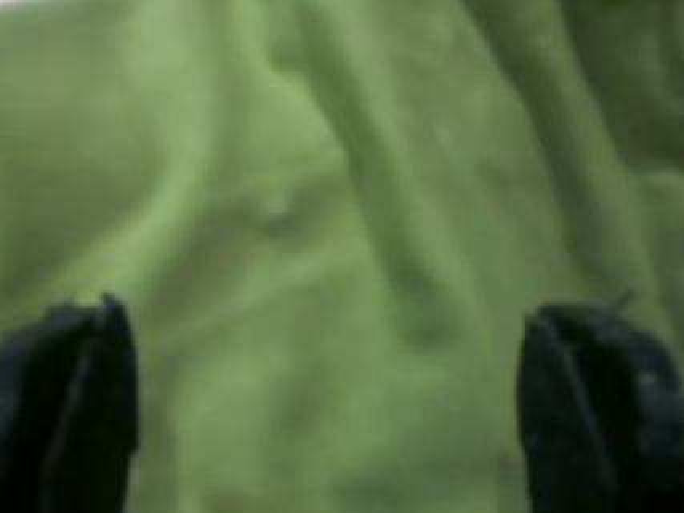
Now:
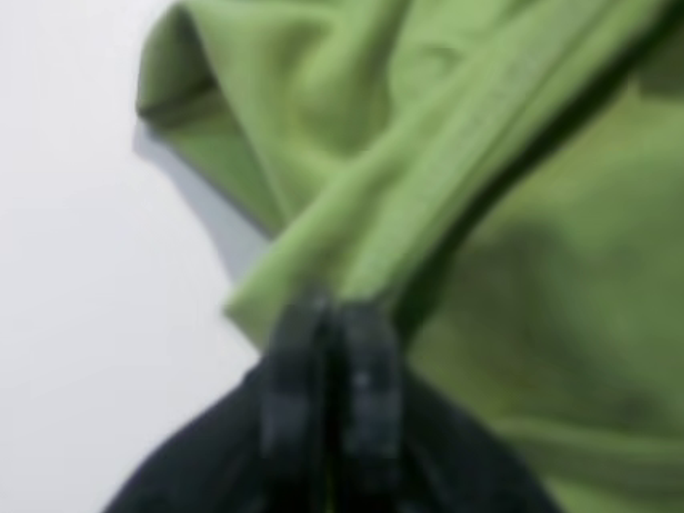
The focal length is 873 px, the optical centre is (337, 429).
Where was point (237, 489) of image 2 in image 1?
on the gripper
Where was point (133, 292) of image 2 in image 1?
out of view
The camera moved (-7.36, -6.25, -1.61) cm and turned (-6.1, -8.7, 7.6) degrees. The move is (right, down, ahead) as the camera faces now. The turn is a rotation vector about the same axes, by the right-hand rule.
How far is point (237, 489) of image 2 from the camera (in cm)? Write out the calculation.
Same point in image 1: it moves with the camera, so can't triangulate
Estimated depth ≈ 8.4 cm
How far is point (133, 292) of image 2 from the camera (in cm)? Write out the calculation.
Same point in image 1: out of view, so can't triangulate
Estimated depth ≈ 17.5 cm
